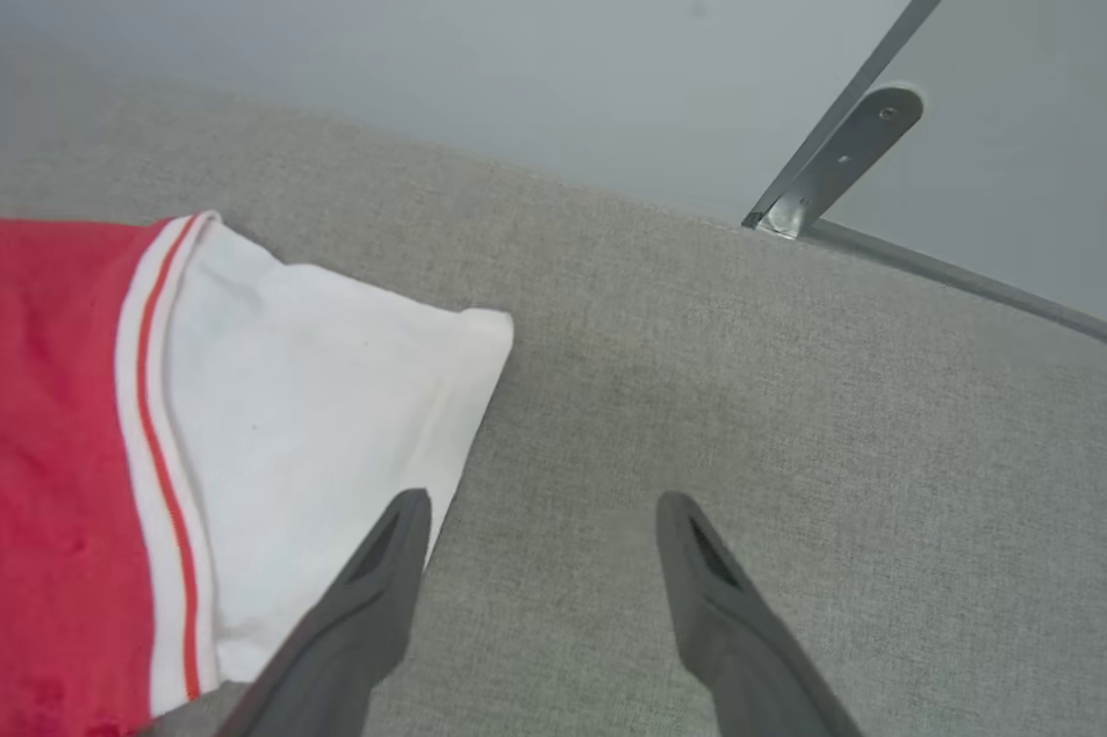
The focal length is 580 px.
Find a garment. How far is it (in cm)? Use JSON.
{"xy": [33, 521], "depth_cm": 17.5}
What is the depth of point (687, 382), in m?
0.224
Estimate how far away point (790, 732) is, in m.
0.066
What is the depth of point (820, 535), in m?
0.214
